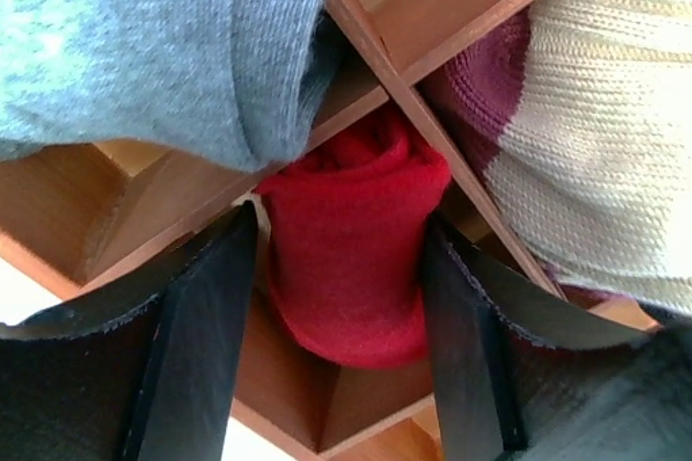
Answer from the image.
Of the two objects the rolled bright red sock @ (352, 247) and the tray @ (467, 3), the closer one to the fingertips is the rolled bright red sock.
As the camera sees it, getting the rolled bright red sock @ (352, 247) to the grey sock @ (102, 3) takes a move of 4.5cm to the left, 4.9cm up and 3.0cm back.
